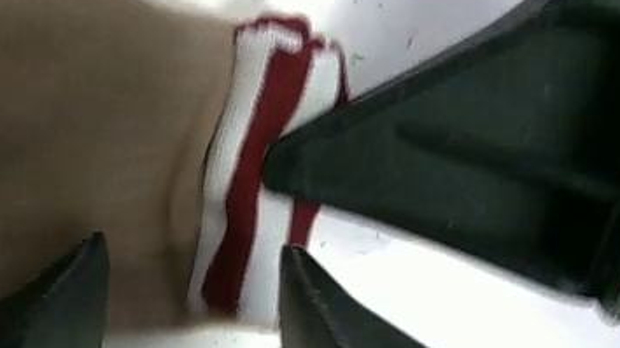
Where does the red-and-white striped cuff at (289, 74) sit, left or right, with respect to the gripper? My answer: right.
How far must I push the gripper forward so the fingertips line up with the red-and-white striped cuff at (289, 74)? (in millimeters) Around 43 millimeters forward.
